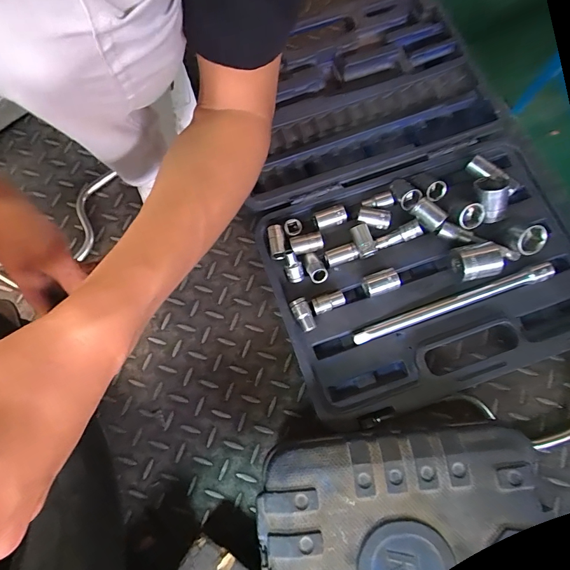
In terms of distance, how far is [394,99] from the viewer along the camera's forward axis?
1.698 ft

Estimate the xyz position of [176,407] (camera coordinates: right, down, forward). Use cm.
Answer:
(-13.1, 14.8, 43.8)

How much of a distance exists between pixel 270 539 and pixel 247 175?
32.7cm

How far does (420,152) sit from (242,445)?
42.9cm

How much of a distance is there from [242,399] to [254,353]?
58 mm

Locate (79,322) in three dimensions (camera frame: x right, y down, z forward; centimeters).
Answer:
(-10.0, 1.8, 17.6)

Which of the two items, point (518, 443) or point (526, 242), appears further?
point (526, 242)

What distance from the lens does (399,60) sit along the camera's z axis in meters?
0.52

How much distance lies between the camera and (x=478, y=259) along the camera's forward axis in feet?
1.31

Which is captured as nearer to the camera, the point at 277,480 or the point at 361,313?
the point at 277,480

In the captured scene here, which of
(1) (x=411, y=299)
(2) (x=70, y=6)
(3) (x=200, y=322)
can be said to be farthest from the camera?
(3) (x=200, y=322)

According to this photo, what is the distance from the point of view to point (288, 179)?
1.583 feet

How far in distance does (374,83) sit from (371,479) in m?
0.50

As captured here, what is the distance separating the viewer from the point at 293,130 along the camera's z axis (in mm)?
494

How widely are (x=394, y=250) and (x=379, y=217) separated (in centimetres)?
4.5

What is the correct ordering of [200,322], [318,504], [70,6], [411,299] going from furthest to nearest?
[200,322]
[411,299]
[318,504]
[70,6]

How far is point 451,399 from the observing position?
1.400 ft

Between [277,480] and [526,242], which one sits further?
[526,242]

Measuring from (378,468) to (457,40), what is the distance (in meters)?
0.57

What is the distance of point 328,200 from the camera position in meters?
0.46

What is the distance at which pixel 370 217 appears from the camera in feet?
1.45

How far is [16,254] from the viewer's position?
0.29m

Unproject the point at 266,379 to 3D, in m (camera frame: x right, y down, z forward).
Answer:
(-0.022, 0.117, 0.447)
